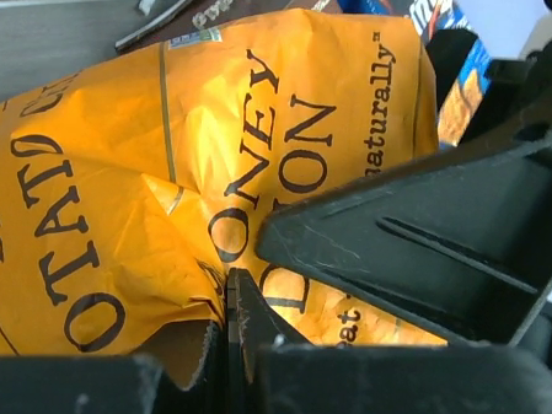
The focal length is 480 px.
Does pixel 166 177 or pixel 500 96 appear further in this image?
pixel 500 96

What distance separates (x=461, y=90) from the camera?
1.416 ft

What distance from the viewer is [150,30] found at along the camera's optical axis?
10.49 inches

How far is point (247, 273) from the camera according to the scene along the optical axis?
13.6cm

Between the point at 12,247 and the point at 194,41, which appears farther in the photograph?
the point at 194,41

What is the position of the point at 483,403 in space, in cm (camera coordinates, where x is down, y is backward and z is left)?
(1.3, -3.3, -1.4)

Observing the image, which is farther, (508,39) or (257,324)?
(508,39)

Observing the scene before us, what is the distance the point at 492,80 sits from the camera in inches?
8.11

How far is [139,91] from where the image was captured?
0.133 meters

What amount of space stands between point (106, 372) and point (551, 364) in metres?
0.388

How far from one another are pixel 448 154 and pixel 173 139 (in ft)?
0.252

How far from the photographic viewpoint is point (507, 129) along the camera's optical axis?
0.139m

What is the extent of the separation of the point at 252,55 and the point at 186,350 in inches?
3.95

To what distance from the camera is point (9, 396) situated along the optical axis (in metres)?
0.030

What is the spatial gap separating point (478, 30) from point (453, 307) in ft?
1.912

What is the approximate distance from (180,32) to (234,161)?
0.520 feet

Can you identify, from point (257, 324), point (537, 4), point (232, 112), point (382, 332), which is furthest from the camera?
point (537, 4)

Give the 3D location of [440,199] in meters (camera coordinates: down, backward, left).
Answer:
(-0.002, -0.138, -0.046)

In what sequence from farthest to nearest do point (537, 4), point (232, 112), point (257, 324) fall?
point (537, 4)
point (232, 112)
point (257, 324)

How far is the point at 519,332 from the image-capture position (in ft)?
0.462

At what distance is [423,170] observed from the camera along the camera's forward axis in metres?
0.137

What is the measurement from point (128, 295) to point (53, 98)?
0.066 metres

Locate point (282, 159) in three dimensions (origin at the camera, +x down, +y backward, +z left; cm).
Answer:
(-1.5, -14.9, -0.2)
